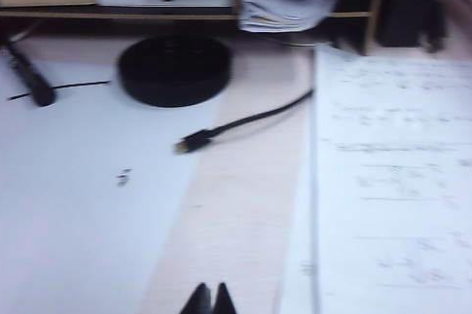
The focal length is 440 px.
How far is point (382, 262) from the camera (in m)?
0.24
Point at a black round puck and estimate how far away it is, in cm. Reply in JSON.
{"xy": [165, 70], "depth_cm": 39.3}
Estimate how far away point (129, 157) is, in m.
0.31
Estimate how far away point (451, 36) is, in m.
0.48
